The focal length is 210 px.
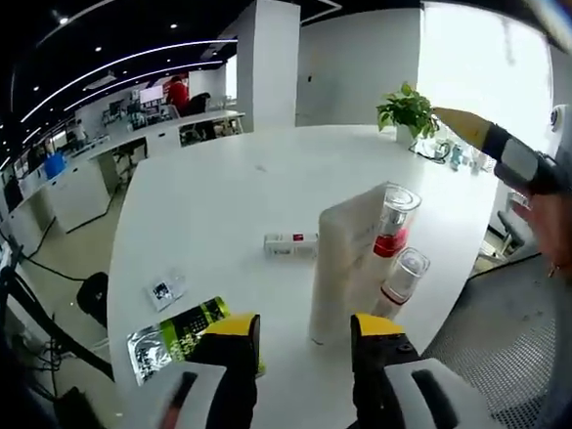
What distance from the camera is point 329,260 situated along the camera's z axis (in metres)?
0.11

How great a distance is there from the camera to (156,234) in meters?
0.37

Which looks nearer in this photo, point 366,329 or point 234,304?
point 366,329

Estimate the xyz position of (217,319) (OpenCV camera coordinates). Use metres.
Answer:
(-0.088, 0.130, 0.226)

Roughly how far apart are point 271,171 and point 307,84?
10.647ft

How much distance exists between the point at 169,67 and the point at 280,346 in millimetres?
5664

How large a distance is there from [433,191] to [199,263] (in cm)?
65.1

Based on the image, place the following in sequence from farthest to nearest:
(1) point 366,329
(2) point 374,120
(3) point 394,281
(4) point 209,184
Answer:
(2) point 374,120 → (4) point 209,184 → (3) point 394,281 → (1) point 366,329

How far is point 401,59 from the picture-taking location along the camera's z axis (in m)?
1.63

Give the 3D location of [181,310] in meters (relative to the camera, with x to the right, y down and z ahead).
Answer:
(-0.144, 0.127, 0.232)

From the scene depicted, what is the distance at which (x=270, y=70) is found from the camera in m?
2.30

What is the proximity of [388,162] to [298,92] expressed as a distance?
3226mm

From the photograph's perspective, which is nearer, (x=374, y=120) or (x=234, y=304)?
(x=234, y=304)

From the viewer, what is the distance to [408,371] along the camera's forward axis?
0.05 metres

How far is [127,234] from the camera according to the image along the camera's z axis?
0.36 metres

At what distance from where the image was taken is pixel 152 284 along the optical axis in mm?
262

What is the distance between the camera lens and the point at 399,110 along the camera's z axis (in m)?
0.91

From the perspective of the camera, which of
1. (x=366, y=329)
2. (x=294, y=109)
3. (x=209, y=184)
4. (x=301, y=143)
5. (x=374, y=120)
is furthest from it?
(x=294, y=109)

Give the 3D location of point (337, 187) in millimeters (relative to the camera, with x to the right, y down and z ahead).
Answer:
(132, -71, 515)

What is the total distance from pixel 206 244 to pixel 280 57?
291.2 cm

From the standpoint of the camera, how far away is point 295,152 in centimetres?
76.2

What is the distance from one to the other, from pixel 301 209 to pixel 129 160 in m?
3.74

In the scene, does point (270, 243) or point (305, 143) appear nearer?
point (270, 243)
